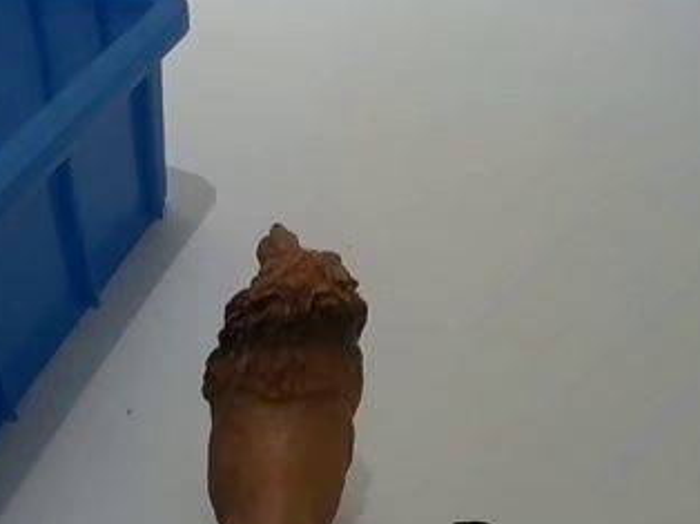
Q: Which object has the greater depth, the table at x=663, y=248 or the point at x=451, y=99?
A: point at x=451, y=99
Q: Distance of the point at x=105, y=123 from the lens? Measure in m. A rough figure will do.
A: 0.24
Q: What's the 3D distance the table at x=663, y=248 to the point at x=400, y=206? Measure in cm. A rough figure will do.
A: 9
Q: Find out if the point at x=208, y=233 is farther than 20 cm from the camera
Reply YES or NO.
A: YES
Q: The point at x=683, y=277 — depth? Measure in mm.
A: 308
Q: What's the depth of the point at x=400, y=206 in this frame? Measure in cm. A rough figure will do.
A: 32
